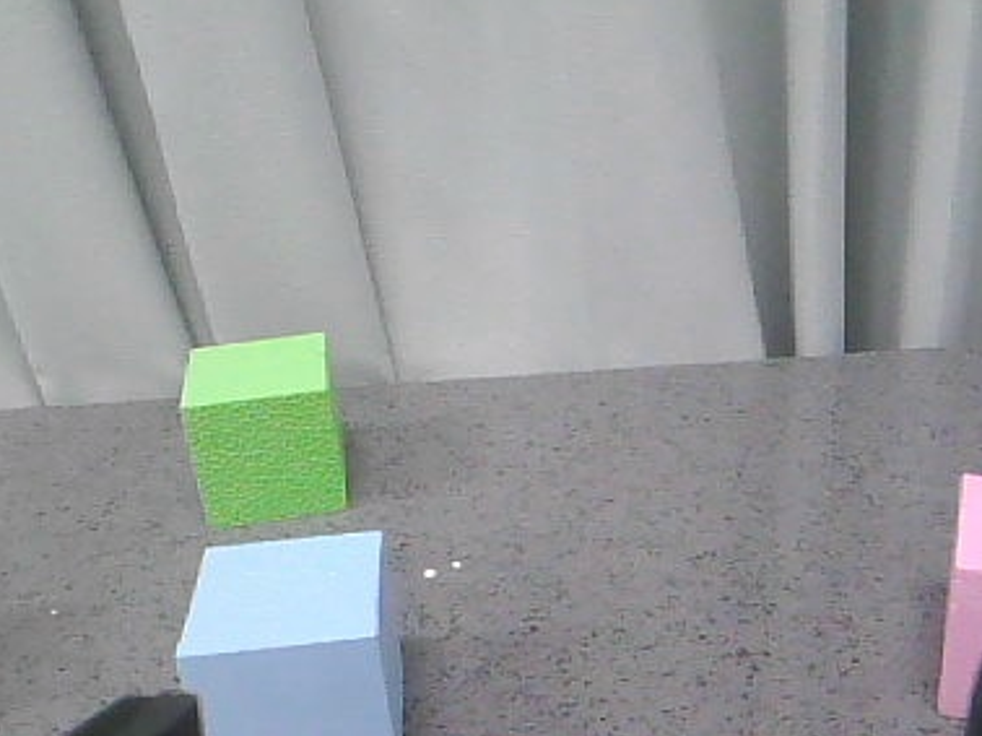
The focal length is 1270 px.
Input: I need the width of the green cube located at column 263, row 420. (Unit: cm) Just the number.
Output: 6.2
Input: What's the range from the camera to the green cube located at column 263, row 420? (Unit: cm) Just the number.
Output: 53.5
